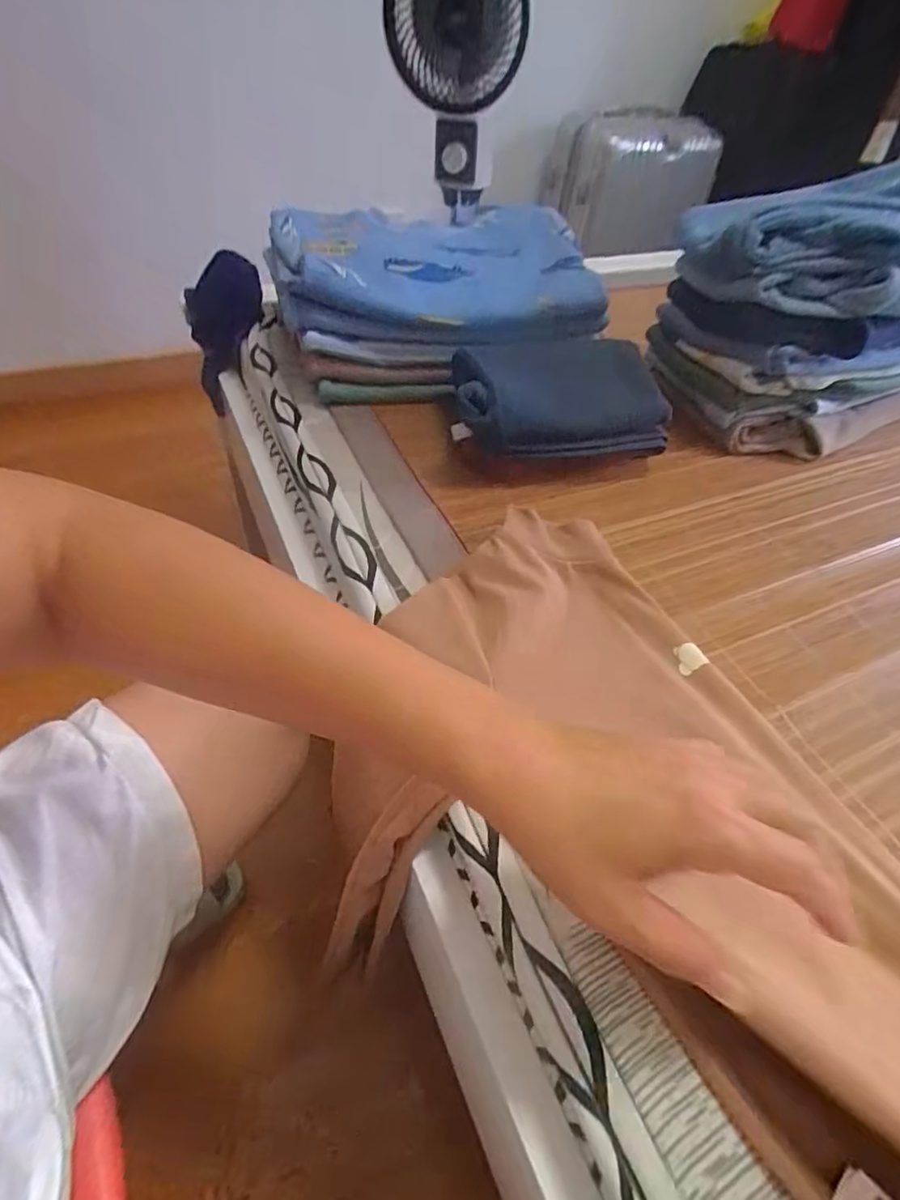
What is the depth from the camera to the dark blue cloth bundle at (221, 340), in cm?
80.1
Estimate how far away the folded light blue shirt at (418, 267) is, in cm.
69.8
